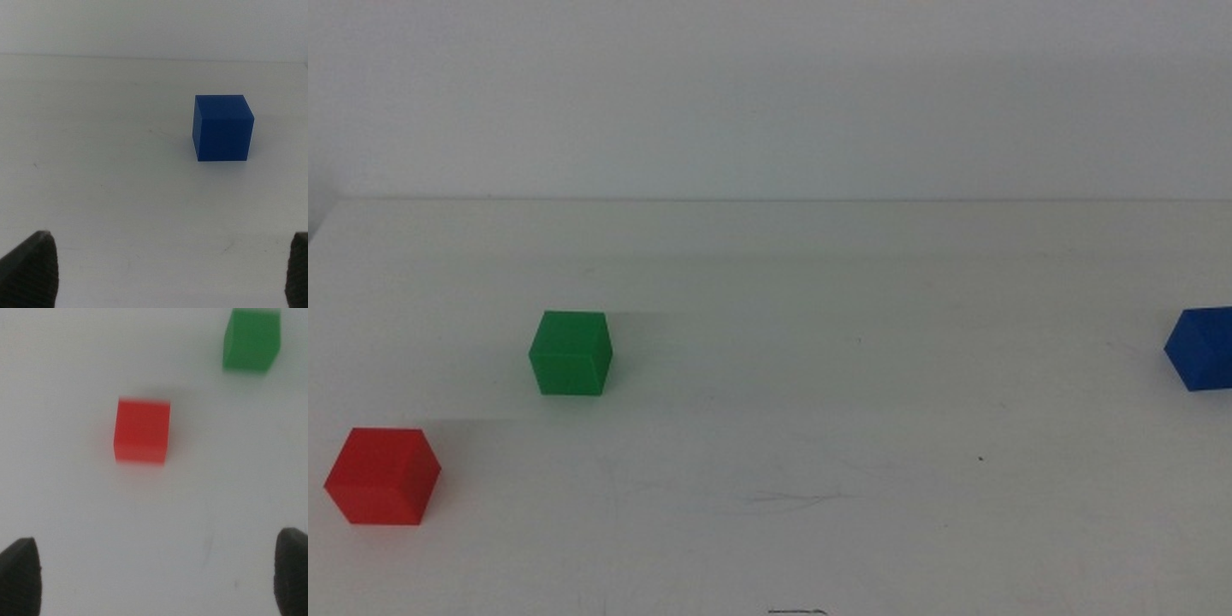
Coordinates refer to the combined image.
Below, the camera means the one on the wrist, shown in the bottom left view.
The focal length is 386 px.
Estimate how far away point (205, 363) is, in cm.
43.1
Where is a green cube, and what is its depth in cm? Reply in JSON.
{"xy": [252, 341], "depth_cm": 38.4}
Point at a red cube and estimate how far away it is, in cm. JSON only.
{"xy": [142, 431], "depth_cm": 35.0}
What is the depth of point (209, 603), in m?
0.36
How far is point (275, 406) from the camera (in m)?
0.42
